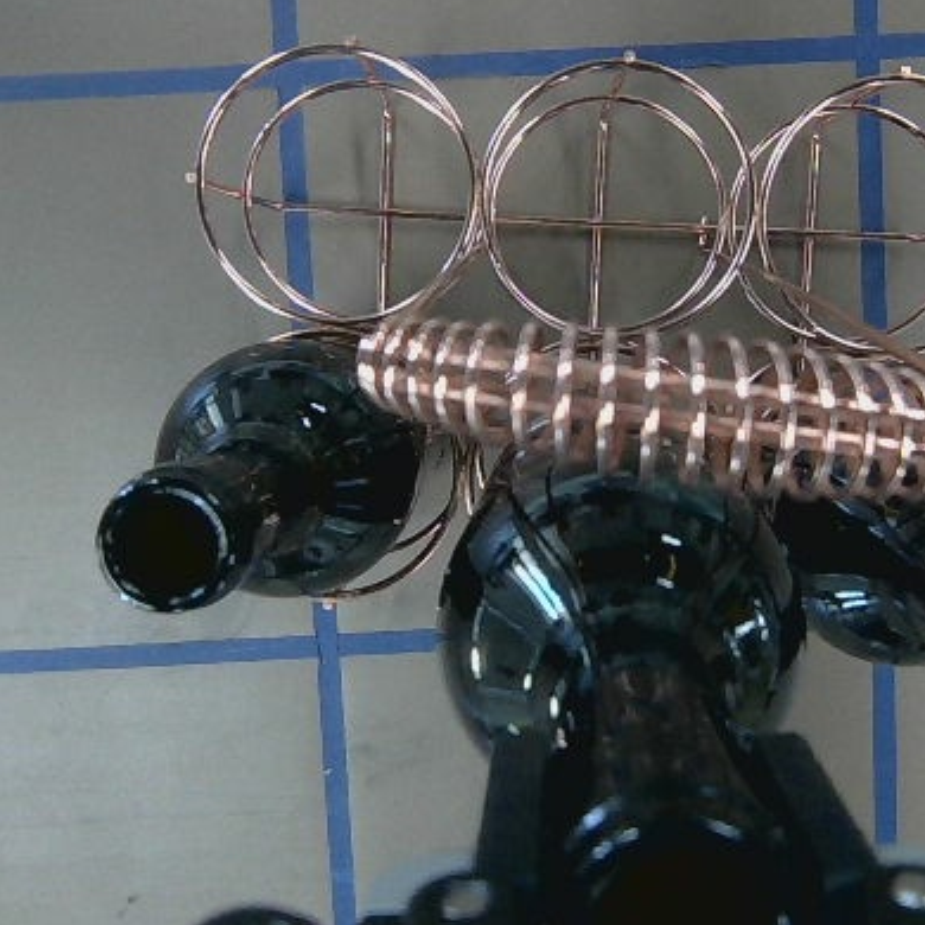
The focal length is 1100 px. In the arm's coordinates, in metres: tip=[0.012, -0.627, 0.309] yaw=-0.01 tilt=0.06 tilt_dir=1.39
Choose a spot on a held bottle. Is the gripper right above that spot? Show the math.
Held bottle: pixel (624, 615)
Spot straight below the gripper: (594, 511)
Gap right in the picture ≈ -0.003 m
Gap up in the picture ≈ 0.022 m, after correcting for the viewing angle (in raw pixels, the point is below the landing spot)
Picture right, in the arm's axes = (cos(yaw), sin(yaw)) = (cos(-0.01), sin(-0.01)) = (1.000, -0.010)
Picture up, in the arm's axes = (-sin(yaw), cos(yaw)) = (0.010, 1.000)
Move = gap right × picture right + gap up × picture up = -0.003 × (1.000, -0.010) + 0.022 × (0.010, 1.000) = (-0.003, 0.022) m
New position = tip + move = (0.012, -0.627) + (-0.003, 0.022) = (0.009, -0.605) m
Distance to move = √((-0.003)² + 0.022²) = 0.022 m
Lined up (within 0.02 m)? 0.022 ≥ 0.02, so no
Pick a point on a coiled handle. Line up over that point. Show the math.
Coiled handle: pixel (757, 411)
Spot straight below the gripper: (594, 511)
Gap right in the picture ≈ 0.011 m
Gap up in the picture ≈ 0.058 m
Picture right, in the arm's axes = (cos(yaw), sin(yaw)) = (cos(-0.01), sin(-0.01)) = (1.000, -0.010)
Picture up, in the arm's axes = (-sin(yaw), cos(yaw)) = (0.010, 1.000)
Move = gap right × picture right + gap up × picture up = 0.011 × (1.000, -0.010) + 0.058 × (0.010, 1.000) = (0.012, 0.058) m
New position = tip + move = (0.012, -0.627) + (0.012, 0.058) = (0.024, -0.569) m
Distance to move = √(0.012² + 0.058²) = 0.059 m
Lined up before moving (within 0.02 m)? 0.059 ≥ 0.02, so no
